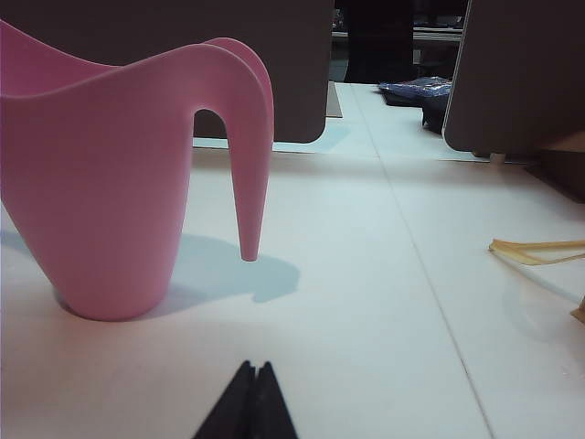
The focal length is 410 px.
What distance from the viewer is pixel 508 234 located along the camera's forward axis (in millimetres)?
510

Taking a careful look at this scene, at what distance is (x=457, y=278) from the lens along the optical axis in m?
0.422

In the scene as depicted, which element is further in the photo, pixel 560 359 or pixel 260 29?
pixel 260 29

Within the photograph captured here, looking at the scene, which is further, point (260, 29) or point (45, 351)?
point (260, 29)

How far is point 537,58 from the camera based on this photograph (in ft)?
2.144

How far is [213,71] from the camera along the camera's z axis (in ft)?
0.780

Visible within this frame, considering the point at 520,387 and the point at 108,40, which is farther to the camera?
the point at 108,40

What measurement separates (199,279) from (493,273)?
29.8 centimetres

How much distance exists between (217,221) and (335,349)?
0.239 metres

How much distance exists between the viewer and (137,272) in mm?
319

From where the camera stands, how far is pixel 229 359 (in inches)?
12.26

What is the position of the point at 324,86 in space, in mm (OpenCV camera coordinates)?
(43, -217, 687)

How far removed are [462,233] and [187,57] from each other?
395mm

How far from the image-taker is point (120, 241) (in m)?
0.293

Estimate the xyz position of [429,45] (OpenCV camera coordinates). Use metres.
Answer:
(1.065, -1.401, 3.386)

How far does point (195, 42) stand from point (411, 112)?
2.033 ft

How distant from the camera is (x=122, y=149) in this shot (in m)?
0.252

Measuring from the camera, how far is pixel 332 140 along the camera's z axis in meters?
0.825

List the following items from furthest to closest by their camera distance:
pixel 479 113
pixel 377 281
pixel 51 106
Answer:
1. pixel 479 113
2. pixel 377 281
3. pixel 51 106

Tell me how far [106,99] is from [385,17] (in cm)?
260.4

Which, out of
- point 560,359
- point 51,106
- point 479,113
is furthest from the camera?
point 479,113

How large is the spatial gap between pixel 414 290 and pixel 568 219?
0.305 m

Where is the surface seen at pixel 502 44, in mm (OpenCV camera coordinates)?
(317, -269, 647)
